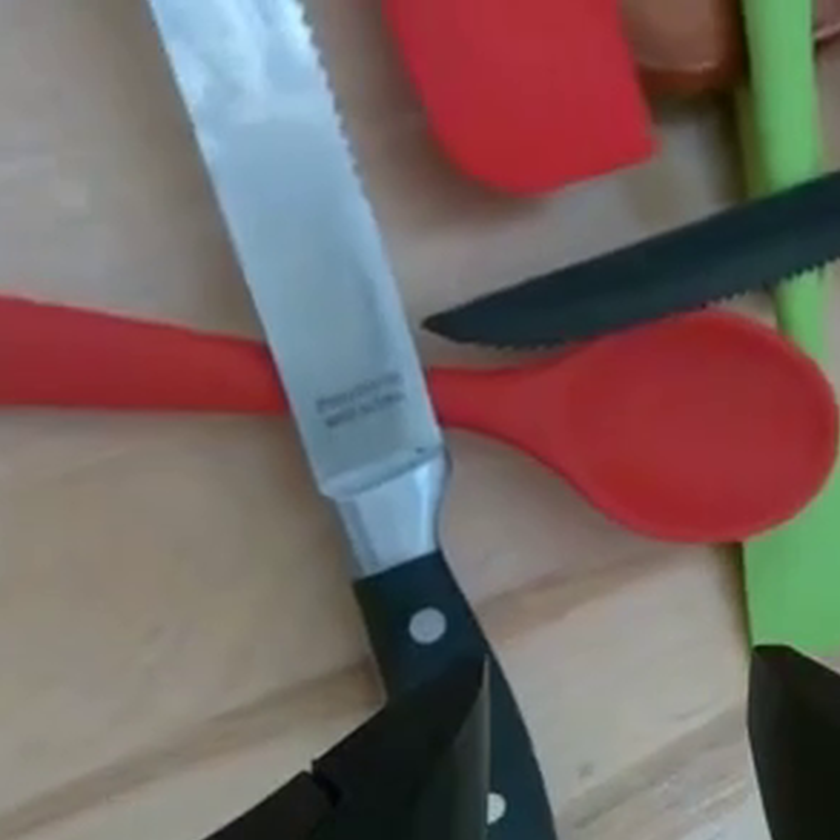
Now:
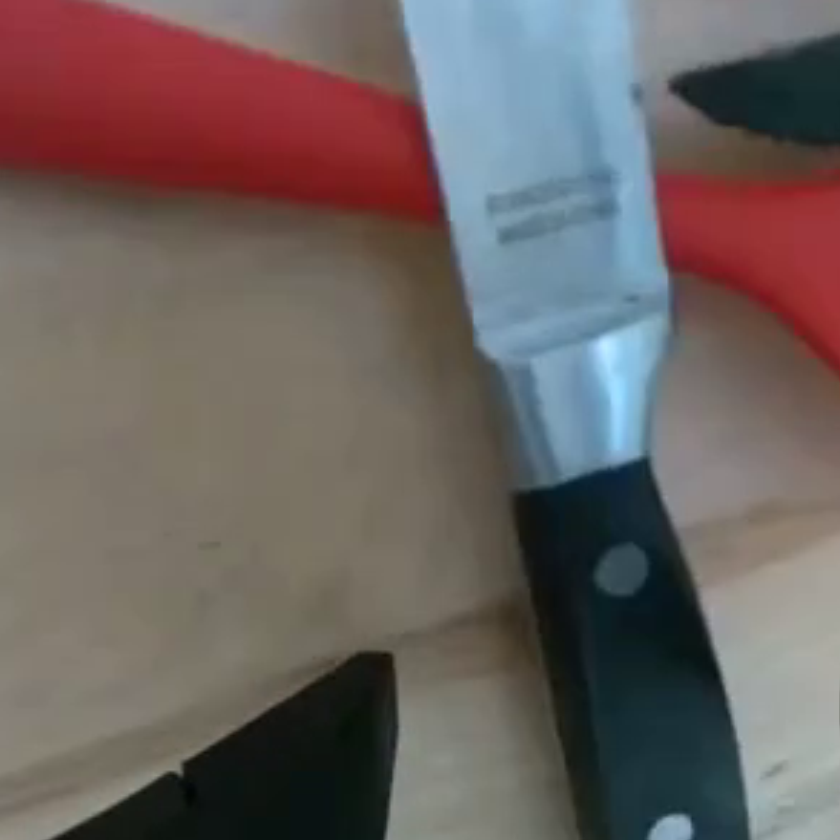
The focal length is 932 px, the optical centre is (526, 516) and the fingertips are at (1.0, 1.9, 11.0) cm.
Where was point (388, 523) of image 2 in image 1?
[272, 608]
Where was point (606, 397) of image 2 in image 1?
[406, 514]
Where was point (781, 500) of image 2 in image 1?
[558, 571]
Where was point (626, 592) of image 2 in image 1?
[431, 639]
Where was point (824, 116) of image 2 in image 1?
[533, 326]
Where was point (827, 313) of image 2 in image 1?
[555, 446]
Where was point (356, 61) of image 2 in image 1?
[228, 318]
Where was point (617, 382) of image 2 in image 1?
[413, 504]
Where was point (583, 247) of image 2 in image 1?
[382, 422]
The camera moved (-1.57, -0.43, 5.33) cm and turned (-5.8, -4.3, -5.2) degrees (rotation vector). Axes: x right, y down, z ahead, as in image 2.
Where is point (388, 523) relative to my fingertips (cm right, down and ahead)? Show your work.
Same point in image 1: (272, 608)
Lens distortion: small
Without the rotation = (272, 608) rotated by (5.8, 4.3, 5.2) degrees = (344, 493)
Shift in x = 344 − 388 = -44 px
Pixels from centre = 344 − 526 = -182 px
Depth = (focal length × move right − pixels from centre × move ahead) ÷ shift = (932 × (-1.57) − (-182) × 5.33) ÷ (-44) = (-1463.24 − (-970.06)) ÷ (-44) = -493.18 ÷ (-44) = 11.2 cm
Right of the camera = (x − centre x) × depth ÷ focal length = (388 − 526) × 11.2 ÷ 932 = -1.7 cm
Down from the camera = (y − centre y) × depth ÷ focal length = (523 − 516) × 11.2 ÷ 932 = 0.1 cm
Offset = (right, down, depth) − fingertips = (-1.7, 0.1, 11.2) − (1.0, 1.9, 11.0) = (-2.7, -1.8, 0.2) cm
If I closed now, would that point be between the fingertips? maybe
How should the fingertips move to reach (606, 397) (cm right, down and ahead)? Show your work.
Same point in image 1: (406, 514)
Lens distortion: small
Without the rotation = (406, 514) rotated by (5.8, 4.3, 5.2) degrees = (481, 412)
Shift in x = 481 − 606 = -125 px
Pixels from centre = 481 − 526 = -45 px
Depth = (focal length × move right − pixels from centre × move ahead) ÷ shift = (932 × (-1.57) − (-45) × 5.33) ÷ (-125) = (-1463.24 − (-239.85)) ÷ (-125) = -1223.39 ÷ (-125) = 9.8 cm
Right of the camera = (x − centre x) × depth ÷ focal length = (606 − 526) × 9.8 ÷ 932 = 0.8 cm
Down from the camera = (y − centre y) × depth ÷ focal length = (397 − 516) × 9.8 ÷ 932 = -1.3 cm
Offset = (right, down, depth) − fingertips = (0.8, -1.3, 9.8) − (1.0, 1.9, 11.0) = (-0.2, -3.2, -1.2) cm
If I closed now, would that point be between the fingertips? no
